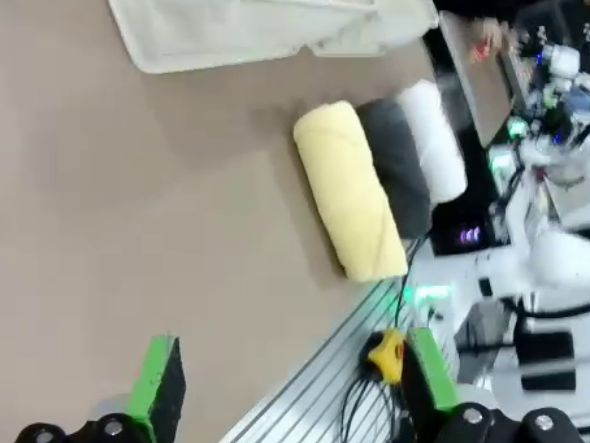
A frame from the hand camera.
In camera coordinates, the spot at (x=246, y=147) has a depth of 484 millimeters.
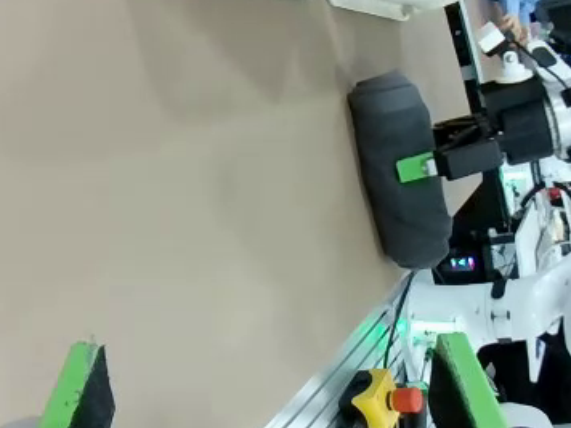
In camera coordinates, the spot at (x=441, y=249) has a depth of 636 millimeters.
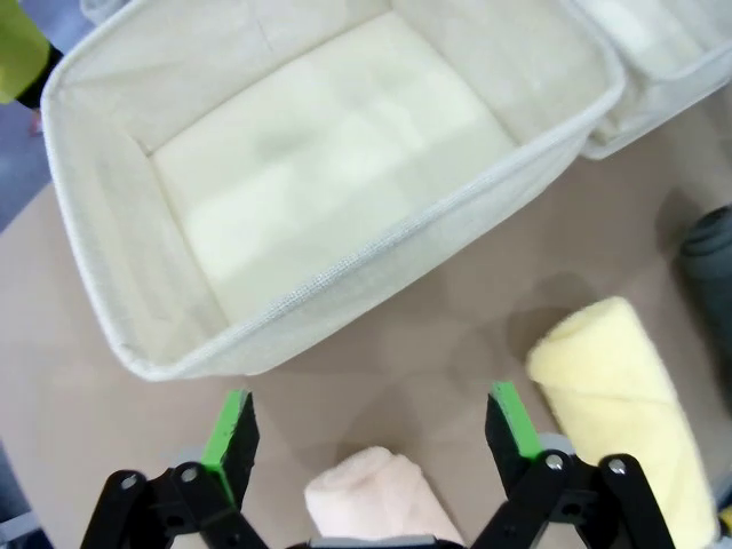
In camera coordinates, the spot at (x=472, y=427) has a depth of 276 millimeters.
